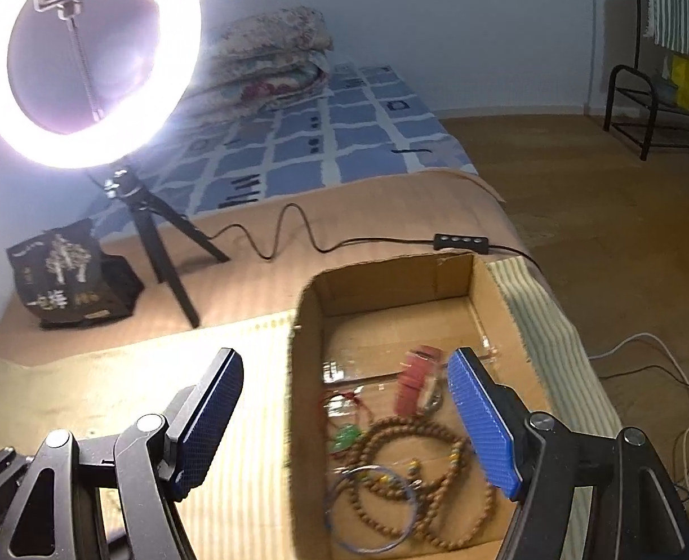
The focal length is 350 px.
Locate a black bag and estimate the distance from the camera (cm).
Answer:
(66, 276), 38.1 cm

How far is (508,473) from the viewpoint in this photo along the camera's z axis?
0.213 feet

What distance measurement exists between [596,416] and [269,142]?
844mm

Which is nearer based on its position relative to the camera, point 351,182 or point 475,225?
point 475,225

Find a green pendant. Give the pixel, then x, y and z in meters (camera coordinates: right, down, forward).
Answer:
[347, 436], at (0.003, 0.130, 0.267)

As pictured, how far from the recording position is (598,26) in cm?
105.2

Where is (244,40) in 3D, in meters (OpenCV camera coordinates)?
(-0.295, -0.696, 0.808)

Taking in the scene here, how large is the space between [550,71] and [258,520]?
6.488 feet

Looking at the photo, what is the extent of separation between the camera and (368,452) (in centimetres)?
25.2

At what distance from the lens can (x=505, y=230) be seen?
1.404 ft

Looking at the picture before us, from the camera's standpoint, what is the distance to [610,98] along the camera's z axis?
112.7 cm

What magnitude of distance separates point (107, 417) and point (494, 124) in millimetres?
1723

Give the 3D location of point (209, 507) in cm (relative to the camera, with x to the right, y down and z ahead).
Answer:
(-11.6, 19.8, 23.7)

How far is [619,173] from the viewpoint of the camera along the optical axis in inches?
39.51

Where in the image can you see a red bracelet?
(415, 374)

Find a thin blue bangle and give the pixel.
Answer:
[370,545]

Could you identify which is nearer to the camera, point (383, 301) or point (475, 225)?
point (383, 301)

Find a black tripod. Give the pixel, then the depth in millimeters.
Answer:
(161, 248), 365 millimeters

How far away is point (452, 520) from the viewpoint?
0.660 ft

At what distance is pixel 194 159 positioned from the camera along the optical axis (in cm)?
81.7

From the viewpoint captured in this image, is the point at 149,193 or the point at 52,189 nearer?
the point at 149,193

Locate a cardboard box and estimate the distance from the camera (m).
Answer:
(305, 450), 0.232 m

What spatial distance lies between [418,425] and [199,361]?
23.8 cm
